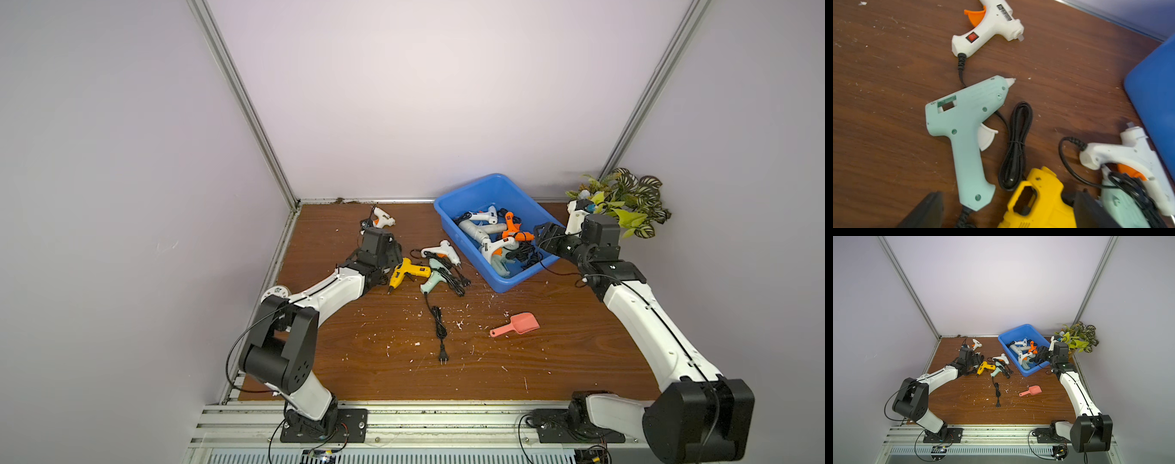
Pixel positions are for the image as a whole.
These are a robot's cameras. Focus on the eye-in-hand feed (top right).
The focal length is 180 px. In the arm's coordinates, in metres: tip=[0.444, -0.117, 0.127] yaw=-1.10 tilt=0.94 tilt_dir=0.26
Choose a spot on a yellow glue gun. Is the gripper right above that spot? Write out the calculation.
Yellow glue gun: at (1036, 209)
Going straight down, the gripper lands at: (981, 190)
Offset right in the image ~ 0.052 m
Offset up in the image ~ -0.014 m
Image right, in the arm's axes = (cos(yaw), sin(yaw)) = (cos(-1.10), sin(-1.10)) = (0.454, -0.891)
Image up, in the arm's axes = (-sin(yaw), cos(yaw)) = (0.891, 0.454)
Move = offset right * image right + offset up * image up = 0.052 * (0.454, -0.891) + (-0.014) * (0.891, 0.454) = (0.011, -0.053) m
New position = tip + move = (0.444, -0.117) + (0.011, -0.053) = (0.455, -0.170) m
Length of the move = sqrt(0.011**2 + (-0.053)**2) = 0.054 m
Lined up (within 0.02 m)? 0.054 >= 0.02, so no
